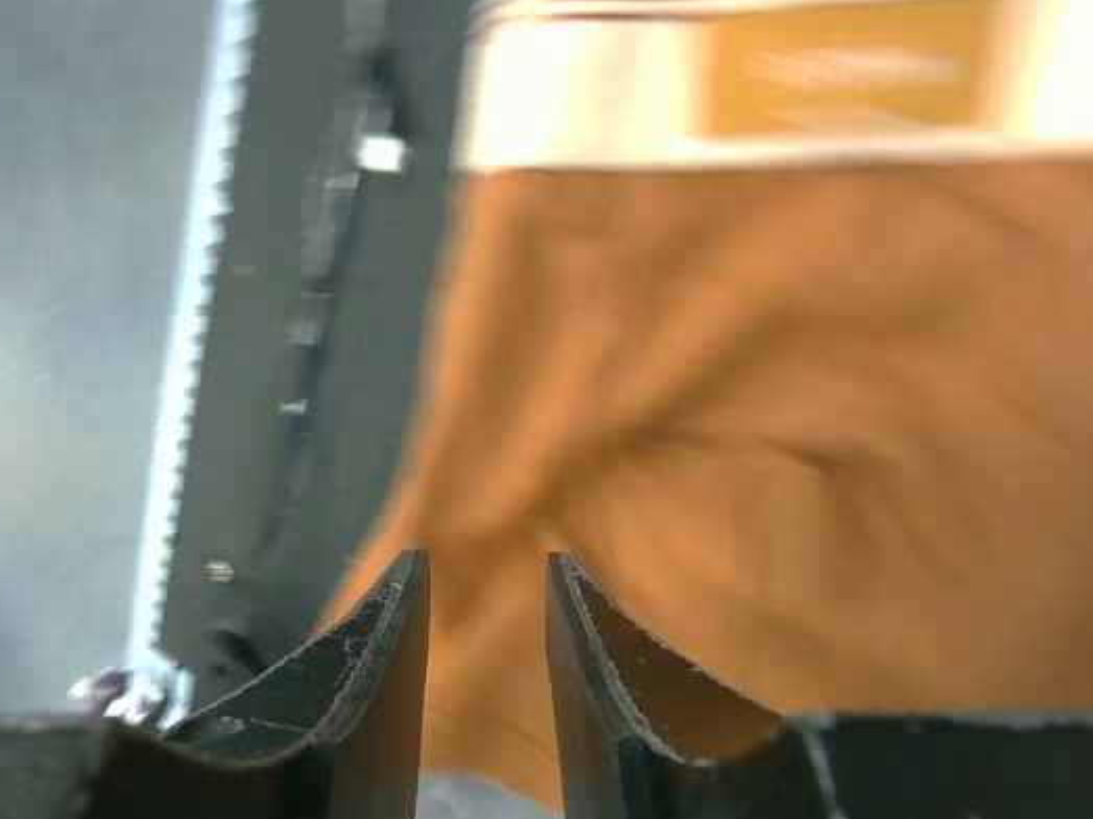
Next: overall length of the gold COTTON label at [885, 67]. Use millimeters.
Roughly 51 millimeters.
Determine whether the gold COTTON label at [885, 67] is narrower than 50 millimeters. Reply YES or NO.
YES
